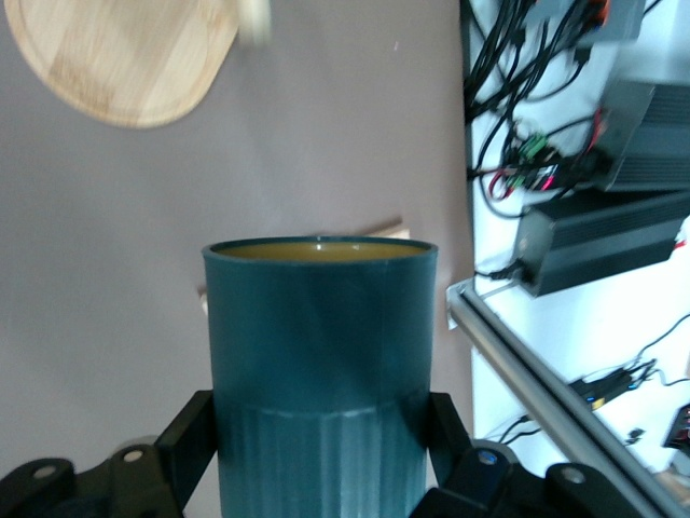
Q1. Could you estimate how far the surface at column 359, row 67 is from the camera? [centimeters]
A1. I'd say 38cm.

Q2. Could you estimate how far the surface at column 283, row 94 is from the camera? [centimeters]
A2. I'd say 37cm.

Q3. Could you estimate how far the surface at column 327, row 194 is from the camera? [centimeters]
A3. I'd say 44cm.

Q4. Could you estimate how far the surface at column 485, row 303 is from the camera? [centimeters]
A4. I'd say 55cm.

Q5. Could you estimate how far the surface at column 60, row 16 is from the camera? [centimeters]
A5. I'd say 29cm.

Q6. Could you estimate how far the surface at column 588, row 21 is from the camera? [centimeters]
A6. I'd say 38cm.

